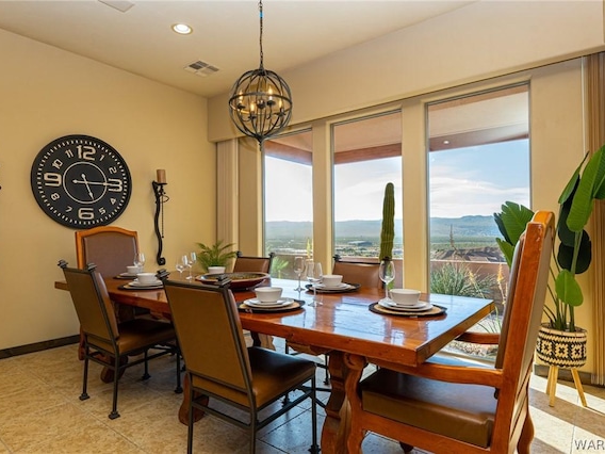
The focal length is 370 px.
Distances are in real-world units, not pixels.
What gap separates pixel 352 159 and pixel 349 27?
1.34m

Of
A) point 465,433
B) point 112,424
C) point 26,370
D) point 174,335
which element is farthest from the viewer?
point 26,370

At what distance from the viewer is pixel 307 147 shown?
4585mm

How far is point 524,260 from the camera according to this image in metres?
1.27

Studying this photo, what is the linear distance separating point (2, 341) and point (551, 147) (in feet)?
16.8

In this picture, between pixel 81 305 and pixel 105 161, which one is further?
pixel 105 161

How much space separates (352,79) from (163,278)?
301cm

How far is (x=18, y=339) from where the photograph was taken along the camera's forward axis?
351 cm

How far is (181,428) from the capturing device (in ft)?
7.15

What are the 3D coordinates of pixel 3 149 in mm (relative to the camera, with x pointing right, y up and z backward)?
(-2844, 735, -3430)

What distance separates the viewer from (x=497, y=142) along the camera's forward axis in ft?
10.8

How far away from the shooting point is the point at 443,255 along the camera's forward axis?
3.59 meters

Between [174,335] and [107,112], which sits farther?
[107,112]

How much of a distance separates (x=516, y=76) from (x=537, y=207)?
3.67ft

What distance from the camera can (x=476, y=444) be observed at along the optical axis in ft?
4.32

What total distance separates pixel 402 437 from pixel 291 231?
3.44 m

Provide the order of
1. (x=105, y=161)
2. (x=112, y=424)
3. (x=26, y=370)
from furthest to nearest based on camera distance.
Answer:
1. (x=105, y=161)
2. (x=26, y=370)
3. (x=112, y=424)

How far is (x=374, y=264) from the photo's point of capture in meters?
2.82

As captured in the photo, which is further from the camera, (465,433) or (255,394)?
(255,394)

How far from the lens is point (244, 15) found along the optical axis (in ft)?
10.7

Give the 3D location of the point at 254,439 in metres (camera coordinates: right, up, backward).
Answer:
(-0.21, -0.91, -1.56)

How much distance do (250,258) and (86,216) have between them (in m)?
2.05

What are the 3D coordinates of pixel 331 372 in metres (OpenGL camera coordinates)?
(0.14, -0.70, -1.77)
